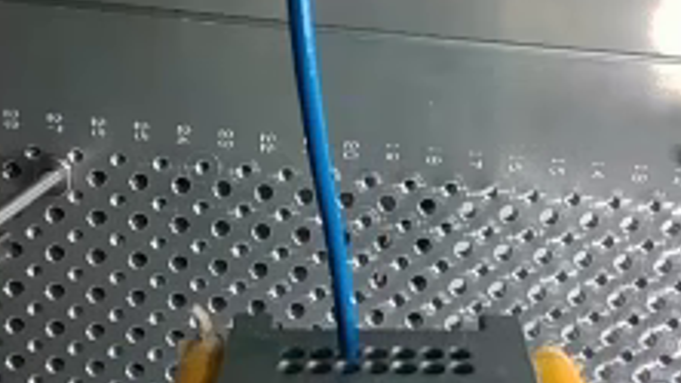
The spot at column 501, row 154 sits 44 centimeters from the camera.
The picture puts the spot at column 504, row 194 at a depth of 45 centimeters.
Relative to the camera, the spot at column 578, row 212 sits at a depth of 45 centimeters.
From the lens, the spot at column 246, row 111 is about 44 centimeters away.
